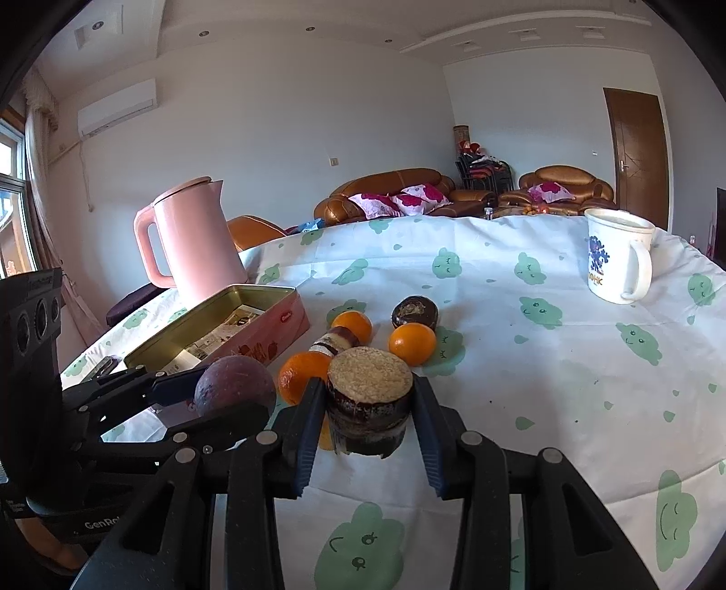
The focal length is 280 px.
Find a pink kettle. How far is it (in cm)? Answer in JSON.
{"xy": [198, 244], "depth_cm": 39.6}
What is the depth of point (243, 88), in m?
1.87
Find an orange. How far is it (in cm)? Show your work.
Position in the image: (412, 341)
Edges: (395, 329), (430, 355)
Size in pixels = √((430 − 395)² + (355 − 329)²) = 44 px
Physical size ≈ 3.6 cm
Depth = focal length × physical size ÷ size in pixels = 280 × 3.6 ÷ 44 = 22.9 cm
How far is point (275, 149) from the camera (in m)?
2.32
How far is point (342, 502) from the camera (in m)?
0.13
